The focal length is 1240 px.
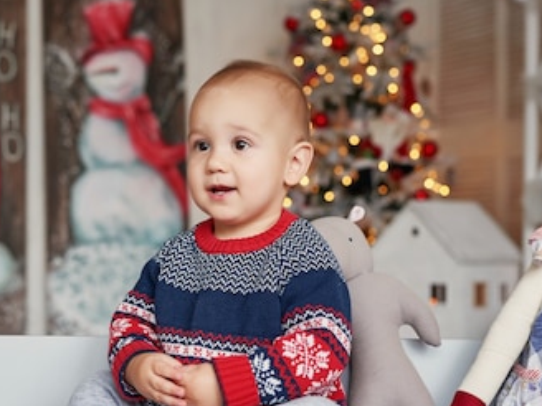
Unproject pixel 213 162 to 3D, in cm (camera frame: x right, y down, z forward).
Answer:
(-8, -6, 174)

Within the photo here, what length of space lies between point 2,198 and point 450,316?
1.81 m

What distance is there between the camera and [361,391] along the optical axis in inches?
72.7

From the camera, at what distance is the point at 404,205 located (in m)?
5.08

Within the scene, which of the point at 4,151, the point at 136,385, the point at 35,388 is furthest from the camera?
the point at 4,151

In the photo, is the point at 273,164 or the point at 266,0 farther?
the point at 266,0

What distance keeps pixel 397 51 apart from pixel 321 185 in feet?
2.18

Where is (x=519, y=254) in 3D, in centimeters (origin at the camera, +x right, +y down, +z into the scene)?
(92, 19, 467)

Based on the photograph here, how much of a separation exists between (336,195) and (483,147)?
0.79 meters

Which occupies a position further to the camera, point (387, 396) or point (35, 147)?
point (35, 147)

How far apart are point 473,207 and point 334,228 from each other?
300 cm

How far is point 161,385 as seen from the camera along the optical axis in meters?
1.61

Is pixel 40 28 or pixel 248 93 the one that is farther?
pixel 40 28

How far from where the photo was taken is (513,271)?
4.61 m

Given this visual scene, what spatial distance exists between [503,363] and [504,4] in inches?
147

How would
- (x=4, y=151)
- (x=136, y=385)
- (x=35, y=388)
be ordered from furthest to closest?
(x=4, y=151), (x=35, y=388), (x=136, y=385)

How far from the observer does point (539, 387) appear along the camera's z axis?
181 cm

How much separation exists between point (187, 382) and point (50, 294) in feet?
11.3

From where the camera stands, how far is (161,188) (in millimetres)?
5132

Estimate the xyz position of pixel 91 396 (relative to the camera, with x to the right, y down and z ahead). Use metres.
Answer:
(-0.25, 0.27, 1.73)

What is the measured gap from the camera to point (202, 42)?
17.6 ft

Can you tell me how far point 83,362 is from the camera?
79.2 inches

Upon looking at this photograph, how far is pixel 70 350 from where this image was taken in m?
2.01
